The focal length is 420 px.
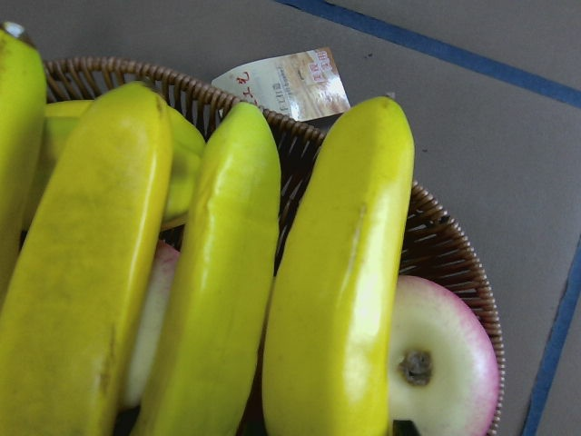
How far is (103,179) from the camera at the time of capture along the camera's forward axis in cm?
12.7

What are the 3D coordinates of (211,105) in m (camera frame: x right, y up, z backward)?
(-0.037, 0.052, -0.197)

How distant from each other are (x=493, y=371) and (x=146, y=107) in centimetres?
16.0

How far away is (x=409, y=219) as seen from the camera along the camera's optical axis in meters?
0.210

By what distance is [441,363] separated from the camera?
0.157 meters

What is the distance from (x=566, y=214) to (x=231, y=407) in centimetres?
22.3

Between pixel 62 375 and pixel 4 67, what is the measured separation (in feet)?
0.330

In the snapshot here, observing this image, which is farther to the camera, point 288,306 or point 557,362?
point 557,362

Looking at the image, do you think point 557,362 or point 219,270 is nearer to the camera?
point 219,270

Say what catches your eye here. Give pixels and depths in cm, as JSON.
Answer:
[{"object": "basket", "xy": [454, 264], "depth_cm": 20.6}, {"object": "bananas", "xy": [335, 273], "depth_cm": 13.6}]

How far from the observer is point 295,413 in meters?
0.130

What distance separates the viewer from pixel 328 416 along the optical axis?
0.127 m

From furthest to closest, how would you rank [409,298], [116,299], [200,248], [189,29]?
[189,29] → [409,298] → [200,248] → [116,299]

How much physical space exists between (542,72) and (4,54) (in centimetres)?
27.1

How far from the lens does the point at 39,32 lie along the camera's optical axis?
23.9cm

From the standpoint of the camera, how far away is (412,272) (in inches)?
8.68

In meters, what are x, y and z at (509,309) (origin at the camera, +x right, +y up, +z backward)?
(0.128, -0.054, -0.246)

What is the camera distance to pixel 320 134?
0.199 m
